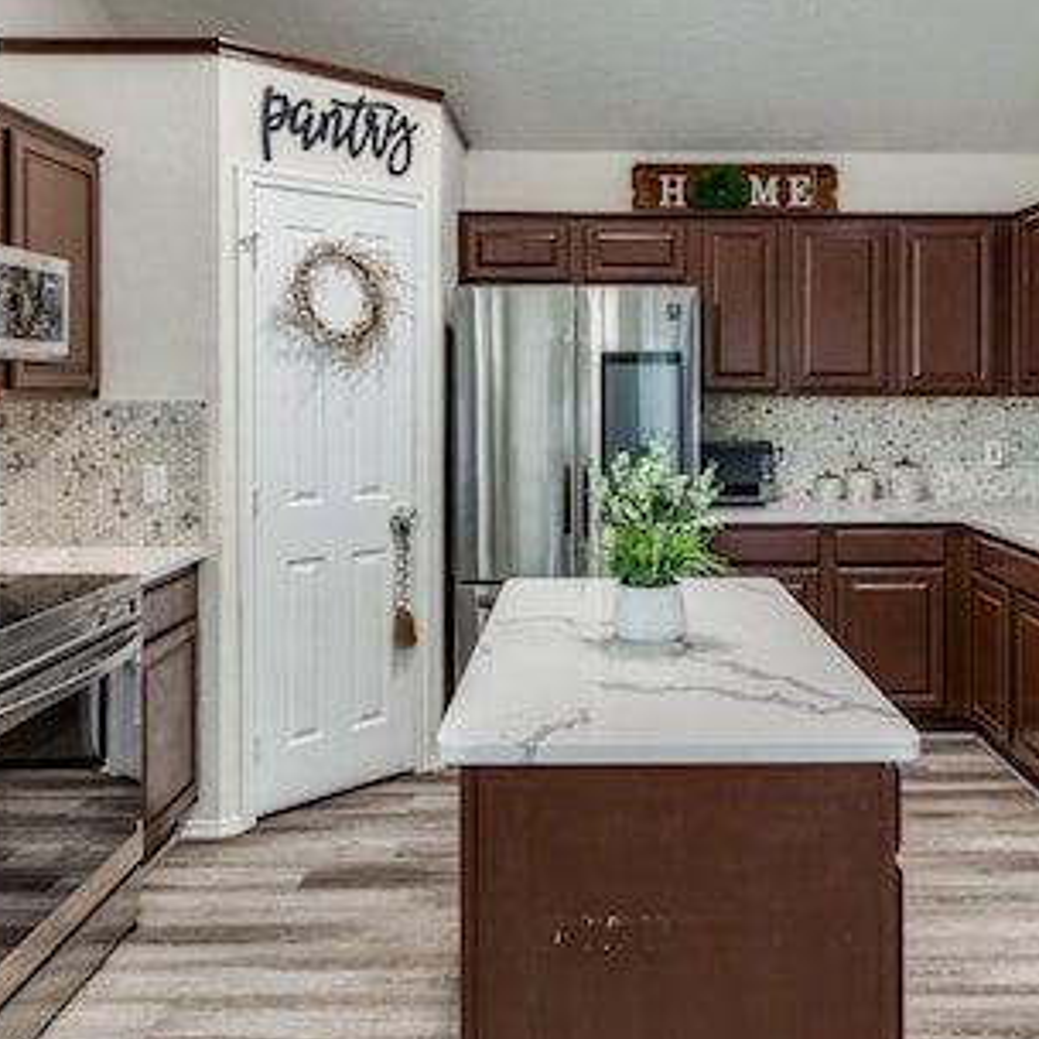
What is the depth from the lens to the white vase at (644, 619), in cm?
220.7
